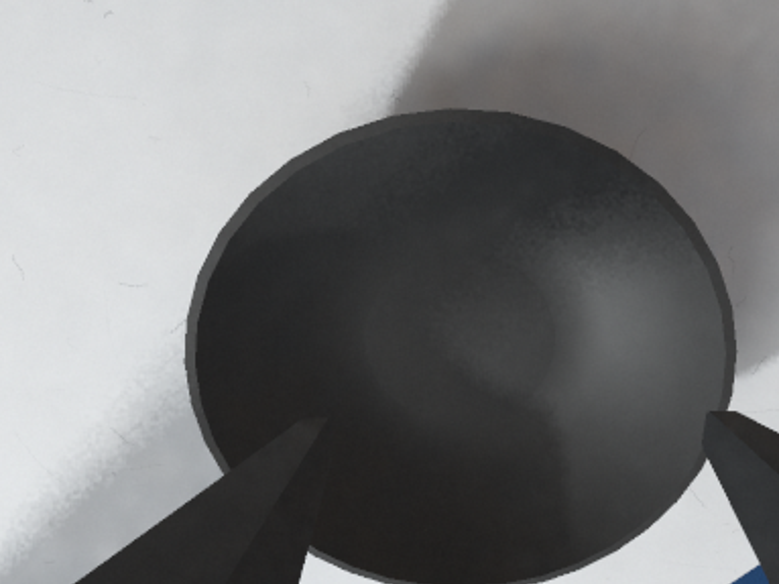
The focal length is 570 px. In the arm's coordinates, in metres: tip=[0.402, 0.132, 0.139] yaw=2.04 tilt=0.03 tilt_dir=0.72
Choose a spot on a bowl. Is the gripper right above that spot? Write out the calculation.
Bowl: at (466, 344)
Spot straight below the gripper: (499, 318)
Gap right in the image: about -0.012 m
Gap up in the image: about -0.010 m
Image right, in the arm's axes = (cos(yaw), sin(yaw)) = (cos(2.04), sin(2.04)) = (-0.452, 0.892)
Image up, in the arm's axes = (-sin(yaw), cos(yaw)) = (-0.892, -0.452)
Move = gap right * image right + gap up * image up = -0.012 * (-0.452, 0.892) + (-0.010) * (-0.892, -0.452) = (0.014, -0.006) m
New position = tip + move = (0.402, 0.132) + (0.014, -0.006) = (0.416, 0.126) m
Length of the move = sqrt(0.014^2 + (-0.006)^2) = 0.015 m
Lined up (within 0.02 m)? 0.015 < 0.02, so yes
